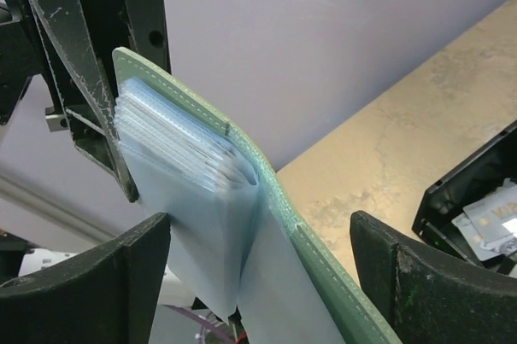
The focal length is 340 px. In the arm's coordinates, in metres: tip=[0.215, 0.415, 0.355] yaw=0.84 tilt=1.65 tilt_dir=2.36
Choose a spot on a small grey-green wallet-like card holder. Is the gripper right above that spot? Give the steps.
Small grey-green wallet-like card holder: pixel (314, 329)
Going straight down, the gripper lands at: (260, 218)
Error right in the picture ≈ 0.023 m
Error up in the picture ≈ -0.054 m
Picture right, in the arm's axes = (cos(yaw), sin(yaw)) = (cos(0.84), sin(0.84)) = (0.667, 0.745)
Picture up, in the arm's axes = (-sin(yaw), cos(yaw)) = (-0.745, 0.667)
Move = error right · picture right + error up · picture up = 0.023 · (0.667, 0.745) + (-0.054) · (-0.745, 0.667) = (0.056, -0.019) m
Goal = tip + move = (0.215, 0.415) + (0.056, -0.019) = (0.271, 0.396) m
Distance to move = √(0.056² + (-0.019)²) = 0.059 m
Lined up (within 0.02 m)? 0.059 ≥ 0.02, so no
